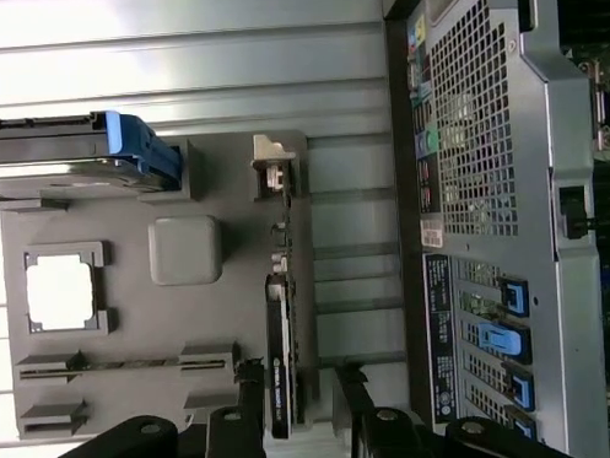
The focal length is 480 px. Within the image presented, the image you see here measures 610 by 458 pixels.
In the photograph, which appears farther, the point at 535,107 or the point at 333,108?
the point at 333,108

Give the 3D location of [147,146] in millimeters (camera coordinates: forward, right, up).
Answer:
(212, -70, 37)

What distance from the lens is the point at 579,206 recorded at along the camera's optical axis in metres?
0.189

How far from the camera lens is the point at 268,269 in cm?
34.1

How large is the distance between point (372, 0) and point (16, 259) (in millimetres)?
312

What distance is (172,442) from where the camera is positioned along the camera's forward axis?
0.314ft

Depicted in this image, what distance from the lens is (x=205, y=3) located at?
1.118 feet

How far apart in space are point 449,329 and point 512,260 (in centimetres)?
13.0

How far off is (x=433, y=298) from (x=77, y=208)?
256 millimetres

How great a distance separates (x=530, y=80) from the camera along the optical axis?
0.195m

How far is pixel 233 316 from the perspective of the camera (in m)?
0.339

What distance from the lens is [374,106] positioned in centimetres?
34.9

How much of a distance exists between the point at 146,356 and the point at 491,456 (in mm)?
286

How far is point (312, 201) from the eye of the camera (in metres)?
0.347

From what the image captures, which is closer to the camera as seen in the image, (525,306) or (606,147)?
(525,306)

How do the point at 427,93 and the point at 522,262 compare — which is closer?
the point at 522,262

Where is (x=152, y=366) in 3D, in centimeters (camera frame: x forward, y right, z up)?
(32.0, -10.4, -9.4)

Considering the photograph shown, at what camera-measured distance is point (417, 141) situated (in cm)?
33.1

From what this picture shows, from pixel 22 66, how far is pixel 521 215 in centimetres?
33.7

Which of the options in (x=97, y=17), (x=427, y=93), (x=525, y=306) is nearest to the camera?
(x=525, y=306)

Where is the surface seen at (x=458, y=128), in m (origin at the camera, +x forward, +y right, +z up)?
(0.266, 0.082, 0.054)

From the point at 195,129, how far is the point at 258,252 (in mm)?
98

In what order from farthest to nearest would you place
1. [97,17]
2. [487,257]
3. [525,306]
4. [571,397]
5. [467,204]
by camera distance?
1. [97,17]
2. [467,204]
3. [487,257]
4. [525,306]
5. [571,397]
